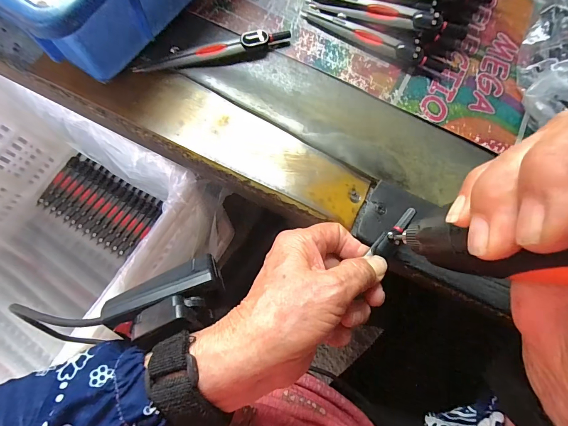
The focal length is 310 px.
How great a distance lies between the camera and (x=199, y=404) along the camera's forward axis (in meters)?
0.15

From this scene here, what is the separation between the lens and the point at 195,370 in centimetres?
14.7

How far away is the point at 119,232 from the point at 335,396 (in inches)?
18.01

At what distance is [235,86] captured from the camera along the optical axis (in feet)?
0.83

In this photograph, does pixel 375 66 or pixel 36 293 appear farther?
pixel 36 293

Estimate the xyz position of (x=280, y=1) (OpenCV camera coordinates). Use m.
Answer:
(-0.004, -0.195, 0.282)

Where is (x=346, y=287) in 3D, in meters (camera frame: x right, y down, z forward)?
(0.034, 0.041, 0.170)

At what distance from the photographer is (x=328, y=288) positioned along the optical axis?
165 mm

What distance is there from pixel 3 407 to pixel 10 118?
1.506 ft

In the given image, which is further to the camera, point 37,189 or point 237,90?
point 37,189

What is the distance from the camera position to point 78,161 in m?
0.57

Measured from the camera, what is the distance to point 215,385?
14.7 cm

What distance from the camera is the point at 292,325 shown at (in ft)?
0.50

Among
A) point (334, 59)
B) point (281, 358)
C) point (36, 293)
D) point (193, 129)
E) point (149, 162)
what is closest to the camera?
point (281, 358)

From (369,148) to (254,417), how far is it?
0.23m

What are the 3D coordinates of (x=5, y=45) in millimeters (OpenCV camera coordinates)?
(-235, -141, 251)

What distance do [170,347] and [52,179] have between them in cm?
56.7

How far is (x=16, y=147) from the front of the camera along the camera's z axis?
1.567ft

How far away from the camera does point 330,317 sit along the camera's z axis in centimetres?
16.1

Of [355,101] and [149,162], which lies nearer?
[355,101]

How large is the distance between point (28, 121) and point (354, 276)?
558mm

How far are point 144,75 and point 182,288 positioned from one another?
180 millimetres

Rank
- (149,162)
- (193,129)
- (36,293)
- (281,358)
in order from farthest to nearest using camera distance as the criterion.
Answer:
(36,293) → (149,162) → (193,129) → (281,358)
